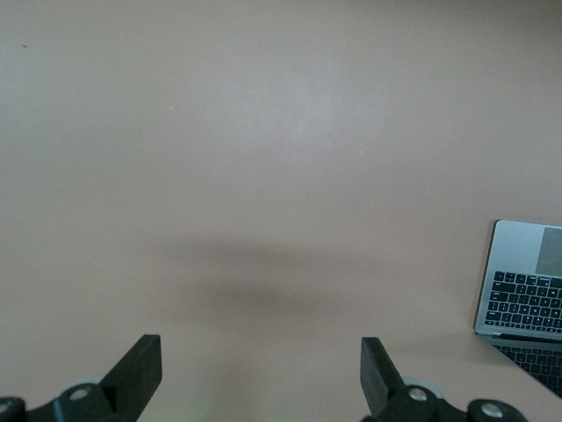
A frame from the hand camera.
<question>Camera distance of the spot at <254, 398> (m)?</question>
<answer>around 0.649 m</answer>
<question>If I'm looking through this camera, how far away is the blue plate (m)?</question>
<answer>no blue plate in this image</answer>
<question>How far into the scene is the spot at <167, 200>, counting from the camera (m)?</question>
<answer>around 0.591 m</answer>
